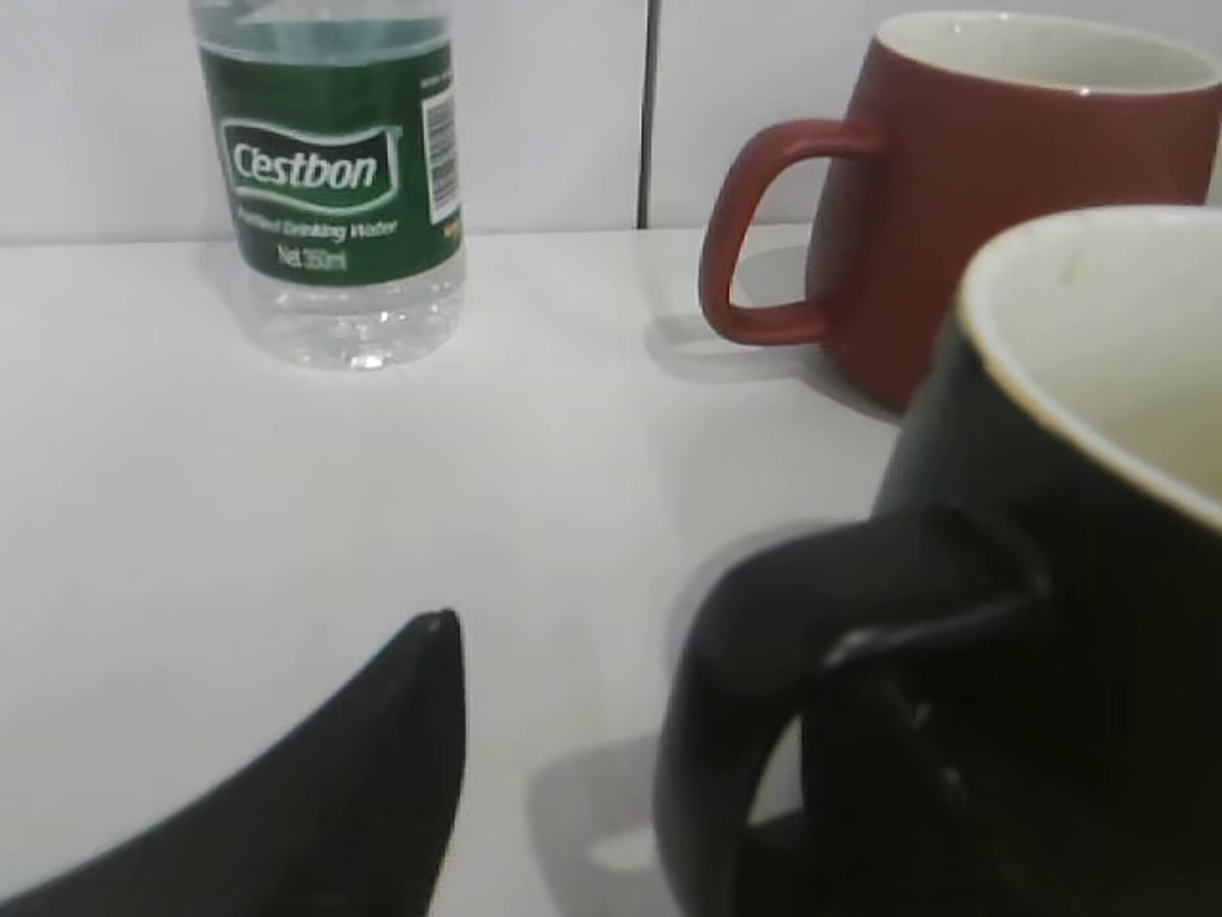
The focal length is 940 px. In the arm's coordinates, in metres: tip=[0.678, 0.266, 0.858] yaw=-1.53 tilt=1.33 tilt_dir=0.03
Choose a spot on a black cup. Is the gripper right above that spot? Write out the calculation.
Black cup: pixel (1087, 574)
Going straight down, the gripper lands at: (618, 840)
Error right in the picture ≈ 0.038 m
Error up in the picture ≈ -0.021 m (measured parallel to the ground, though from here the point appears above the landing spot)
Picture right, in the arm's axes = (cos(yaw), sin(yaw)) = (cos(-1.53), sin(-1.53)) = (0.041, -0.999)
Picture up, in the arm's axes = (-sin(yaw), cos(yaw)) = (0.999, 0.041)
Move = error right × picture right + error up × picture up = 0.038 × (0.041, -0.999) + (-0.021) × (0.999, 0.041) = (-0.019, -0.039) m
Goal = tip + move = (0.678, 0.266) + (-0.019, -0.039) = (0.659, 0.227) m
Length of the move = √((-0.019)² + (-0.039)²) = 0.043 m
Lined up (within 0.02 m)? 0.043 ≥ 0.02, so no
